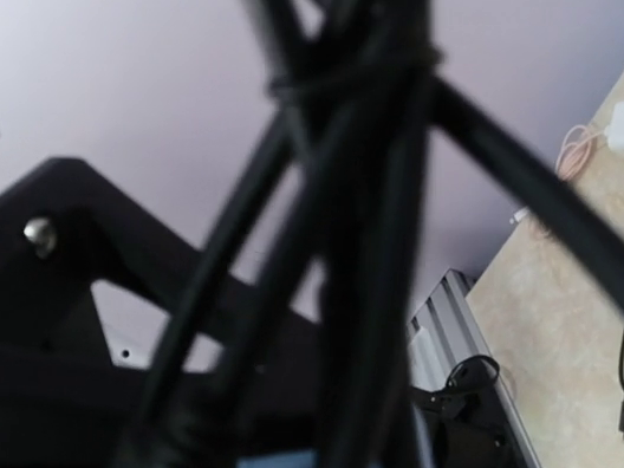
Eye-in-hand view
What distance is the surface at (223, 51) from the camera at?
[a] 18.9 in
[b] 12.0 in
[a]
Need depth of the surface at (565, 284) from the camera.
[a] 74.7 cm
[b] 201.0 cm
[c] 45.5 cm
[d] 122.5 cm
[c]
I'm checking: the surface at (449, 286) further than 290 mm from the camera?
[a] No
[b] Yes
[b]
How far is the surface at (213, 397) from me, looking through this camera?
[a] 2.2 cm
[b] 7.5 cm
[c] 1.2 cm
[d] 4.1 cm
[b]
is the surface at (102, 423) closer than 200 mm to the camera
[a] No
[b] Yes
[b]
